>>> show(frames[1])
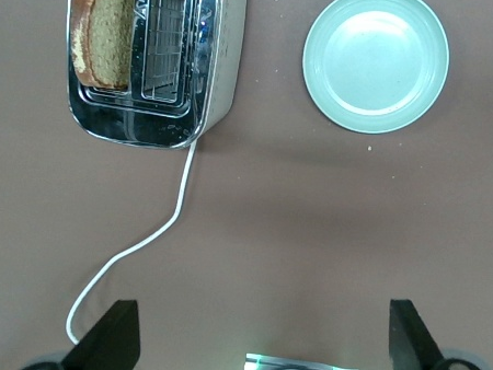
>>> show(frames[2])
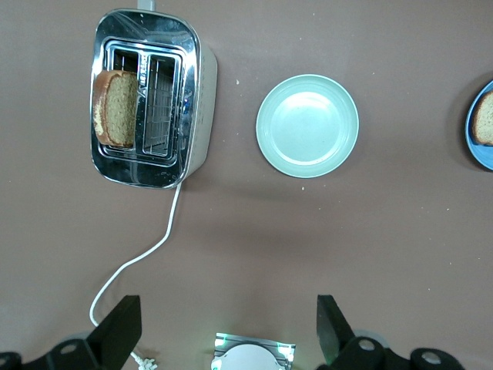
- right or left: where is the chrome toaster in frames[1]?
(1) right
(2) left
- (2) left
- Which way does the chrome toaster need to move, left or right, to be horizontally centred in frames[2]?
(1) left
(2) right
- (2) right
